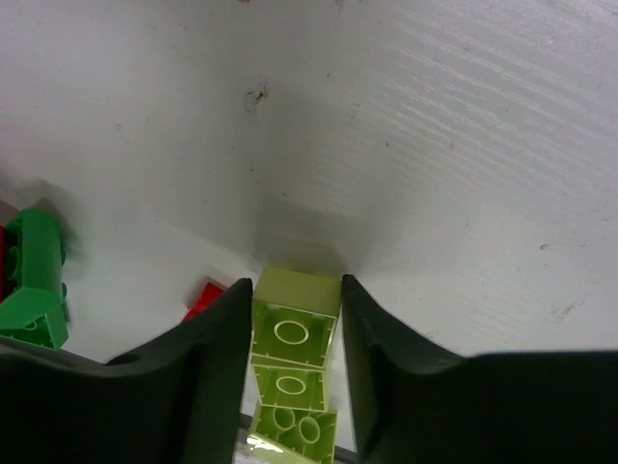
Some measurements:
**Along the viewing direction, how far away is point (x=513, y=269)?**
It's 14.0 cm away.

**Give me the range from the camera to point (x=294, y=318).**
Maybe 14.6 cm.

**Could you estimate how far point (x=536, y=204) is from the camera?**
Around 12.4 cm.

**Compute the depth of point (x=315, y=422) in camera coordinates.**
About 19.9 cm.

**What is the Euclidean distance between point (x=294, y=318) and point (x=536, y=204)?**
9.3 cm

